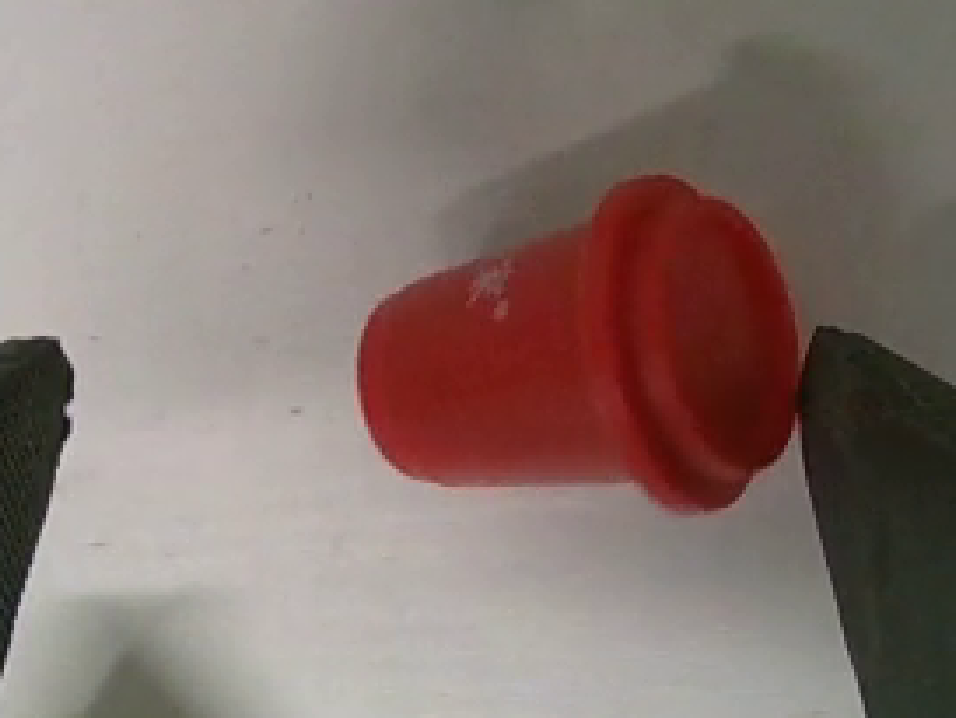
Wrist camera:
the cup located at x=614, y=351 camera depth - 5.1 inches.
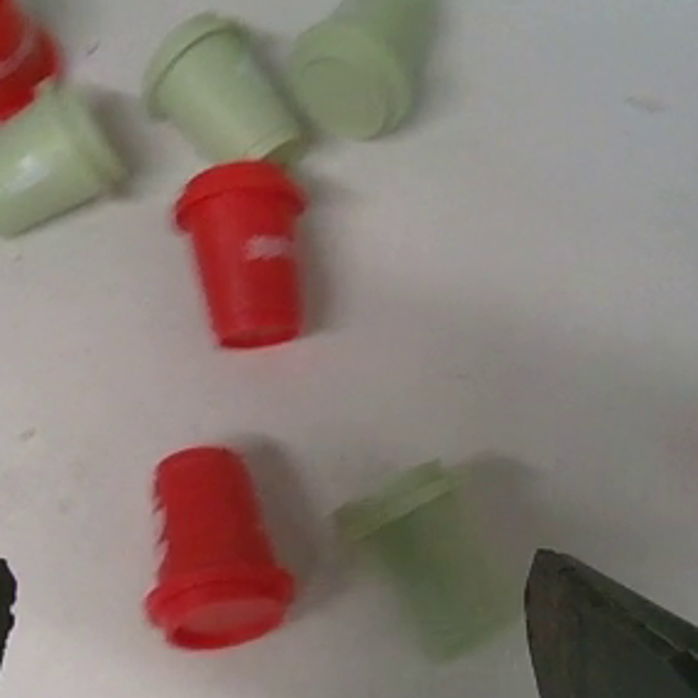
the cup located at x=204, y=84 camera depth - 10.4 inches.
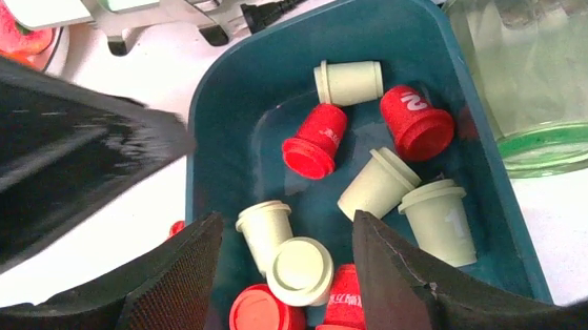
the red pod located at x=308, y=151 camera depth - 10.3 inches.
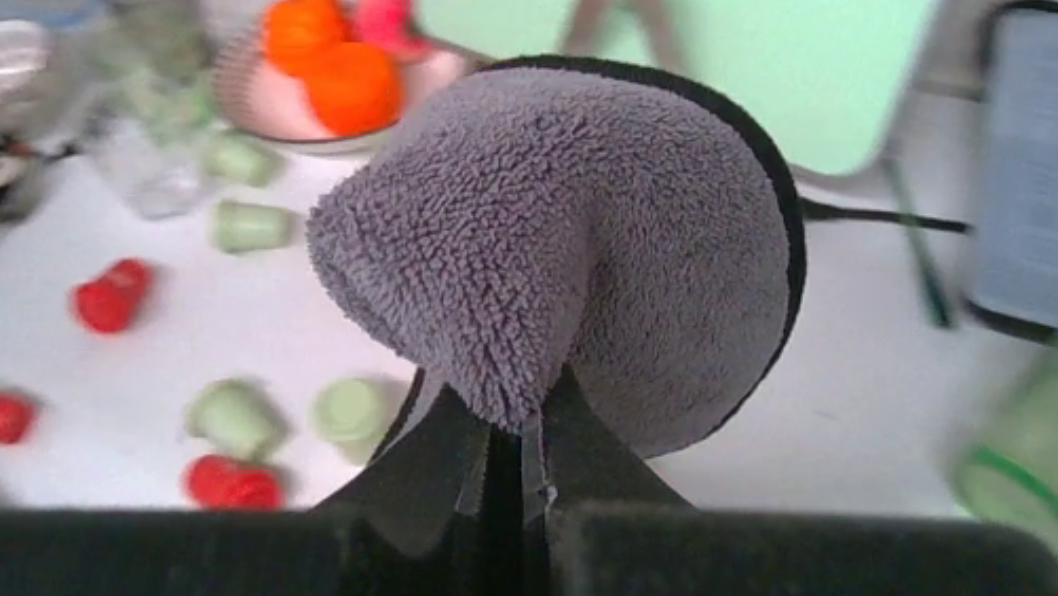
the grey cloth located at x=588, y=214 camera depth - 4.9 inches.
